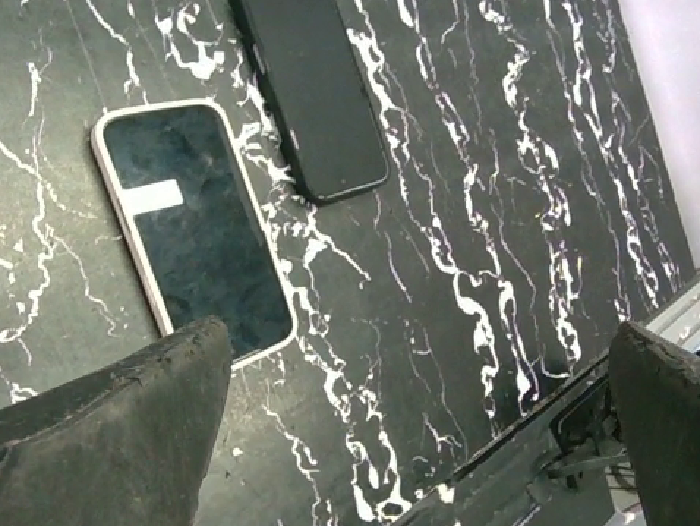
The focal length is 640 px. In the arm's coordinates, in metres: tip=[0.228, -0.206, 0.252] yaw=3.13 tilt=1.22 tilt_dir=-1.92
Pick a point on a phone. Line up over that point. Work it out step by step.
Phone: pixel (286, 13)
Going straight down, the gripper lands at: (107, 361)
Offset right in the image: about 0.079 m
Offset up in the image: about 0.224 m
Image right, in the arm's axes = (cos(yaw), sin(yaw)) = (cos(3.13), sin(3.13)) = (-1.000, 0.012)
Image up, in the arm's axes = (-sin(yaw), cos(yaw)) = (-0.012, -1.000)
Move = offset right * image right + offset up * image up = 0.079 * (-1.000, 0.012) + 0.224 * (-0.012, -1.000) = (-0.082, -0.223) m
New position = tip + move = (0.228, -0.206) + (-0.082, -0.223) = (0.146, -0.429) m
Length of the move = sqrt((-0.082)^2 + (-0.223)^2) = 0.238 m
Already lined up (within 0.02 m)? 0.238 >= 0.02, so no
